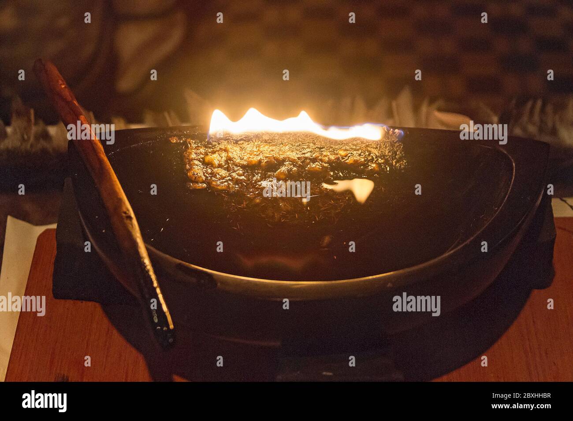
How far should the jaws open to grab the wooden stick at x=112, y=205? 0.017 metres.
